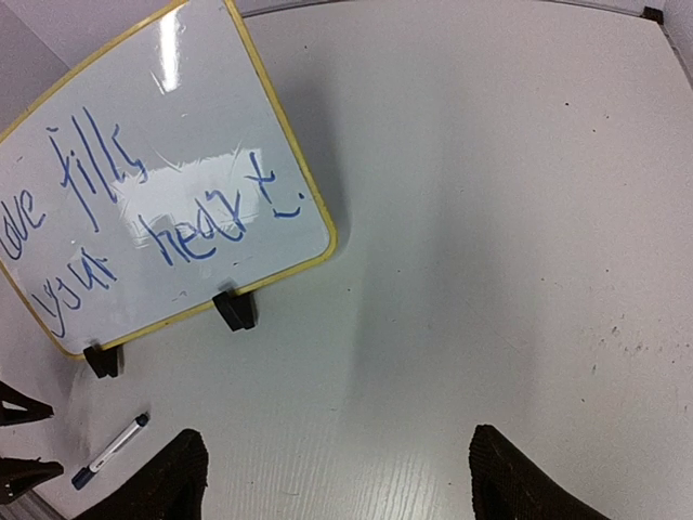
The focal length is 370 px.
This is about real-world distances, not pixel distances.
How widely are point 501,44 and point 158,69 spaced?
0.340m

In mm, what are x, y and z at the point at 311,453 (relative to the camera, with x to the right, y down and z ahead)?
(-20, 140, 248)

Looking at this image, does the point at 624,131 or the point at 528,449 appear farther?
the point at 624,131

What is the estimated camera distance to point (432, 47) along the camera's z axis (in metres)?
0.353

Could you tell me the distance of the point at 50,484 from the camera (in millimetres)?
292

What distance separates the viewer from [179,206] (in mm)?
243

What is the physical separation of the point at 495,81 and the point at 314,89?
0.615 ft

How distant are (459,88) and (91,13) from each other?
702 millimetres

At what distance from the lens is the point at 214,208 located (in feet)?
0.811

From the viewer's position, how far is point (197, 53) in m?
0.198

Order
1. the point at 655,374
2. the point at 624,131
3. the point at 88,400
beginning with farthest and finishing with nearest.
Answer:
the point at 88,400, the point at 624,131, the point at 655,374

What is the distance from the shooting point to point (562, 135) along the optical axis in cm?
28.0

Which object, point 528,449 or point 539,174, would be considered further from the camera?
point 539,174

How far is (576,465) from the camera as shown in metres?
0.197

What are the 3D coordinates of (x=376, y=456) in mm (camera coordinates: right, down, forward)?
(26, 137, 237)

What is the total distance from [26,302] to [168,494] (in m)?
0.325

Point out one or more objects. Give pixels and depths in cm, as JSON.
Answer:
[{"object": "marker", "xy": [112, 449], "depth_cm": 28.7}, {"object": "whiteboard", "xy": [217, 130], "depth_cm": 22.3}]

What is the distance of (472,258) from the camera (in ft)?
0.875
